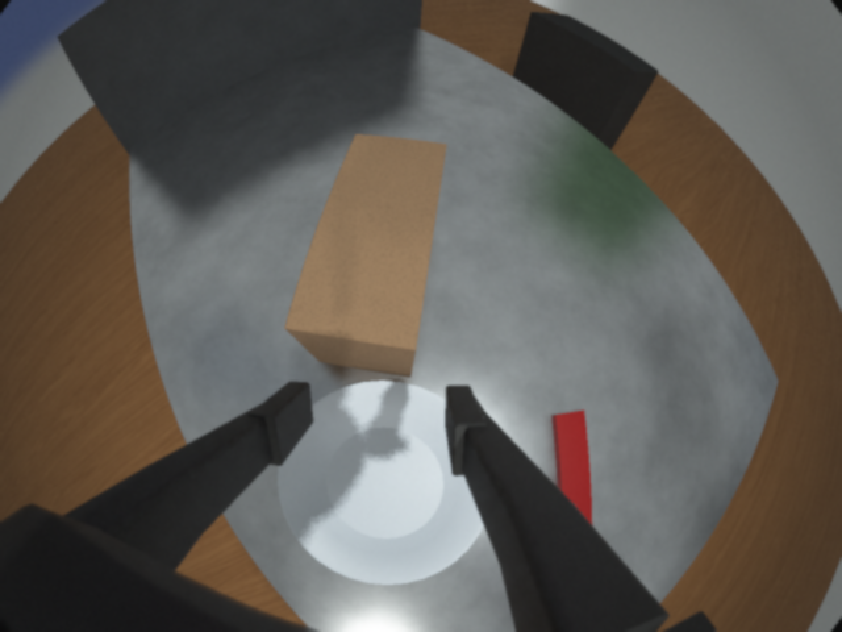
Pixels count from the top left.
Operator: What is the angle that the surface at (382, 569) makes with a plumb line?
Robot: 60 deg
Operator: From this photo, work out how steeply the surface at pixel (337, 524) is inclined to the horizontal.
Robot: 22 deg
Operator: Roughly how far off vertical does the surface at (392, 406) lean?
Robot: 61 deg
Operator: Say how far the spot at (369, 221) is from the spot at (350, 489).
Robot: 223 mm
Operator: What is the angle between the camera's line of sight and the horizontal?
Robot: 69 deg
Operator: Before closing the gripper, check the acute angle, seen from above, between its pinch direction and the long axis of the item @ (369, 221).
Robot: 82 deg
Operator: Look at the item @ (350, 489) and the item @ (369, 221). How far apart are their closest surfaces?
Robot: 9 mm
